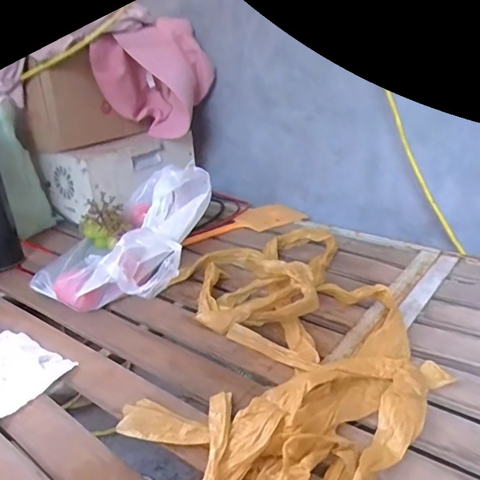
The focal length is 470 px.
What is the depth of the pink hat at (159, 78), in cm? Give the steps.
Edge pixels: (93, 73), (214, 73)
Real size ≈ 27.7 cm
Size in pixels = 214 - 93 = 121 px
Distance from the camera = focal length · real size / size in pixels = 470 · 27.7 / 121 = 107.6 cm
